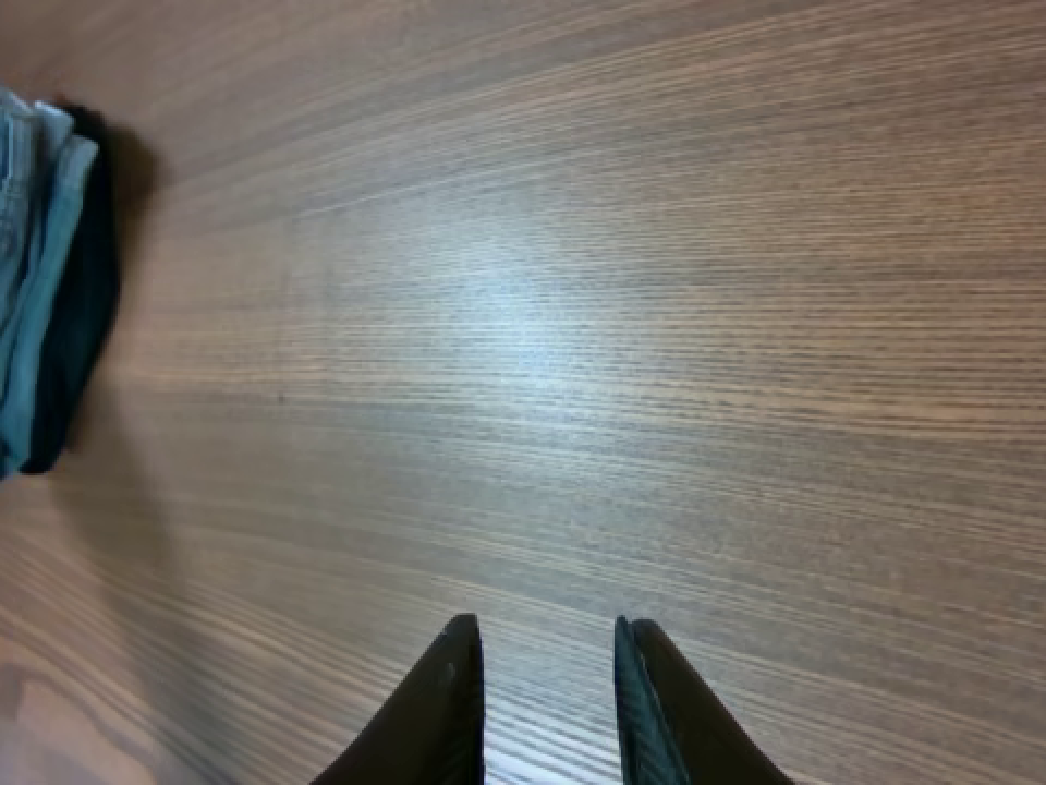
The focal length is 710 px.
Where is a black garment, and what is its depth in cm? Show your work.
Pixel: (88, 291)
Edge pixels: (61, 449), (101, 118)
Apparent span = √((101 - 61)² + (449 - 118)²) = 333 px
Physical span ≈ 24.9 cm
Depth = focal length · physical span / apparent span = 710 · 24.9 / 333 = 53.1 cm
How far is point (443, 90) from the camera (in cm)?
34.6
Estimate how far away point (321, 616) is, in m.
0.367
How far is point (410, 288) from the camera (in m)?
0.348
